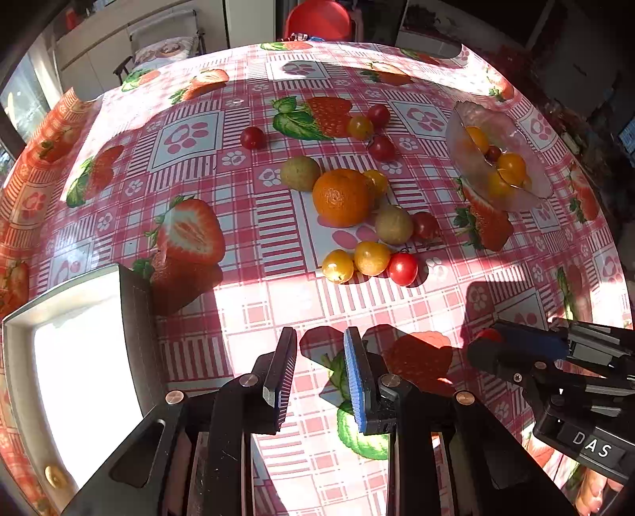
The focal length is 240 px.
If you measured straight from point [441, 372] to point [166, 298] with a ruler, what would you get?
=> 0.183 m
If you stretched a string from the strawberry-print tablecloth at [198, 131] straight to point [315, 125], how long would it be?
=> 0.113 m
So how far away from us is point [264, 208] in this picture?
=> 0.163 m
